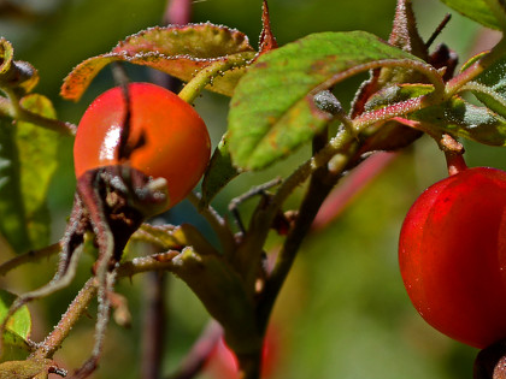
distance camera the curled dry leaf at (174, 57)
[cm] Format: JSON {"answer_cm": 13.6}
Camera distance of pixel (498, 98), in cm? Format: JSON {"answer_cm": 13.7}
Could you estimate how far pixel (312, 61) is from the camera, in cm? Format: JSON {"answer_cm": 12.5}
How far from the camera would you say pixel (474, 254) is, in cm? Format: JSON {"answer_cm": 13.9}
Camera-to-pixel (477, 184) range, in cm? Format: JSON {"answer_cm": 14.1}
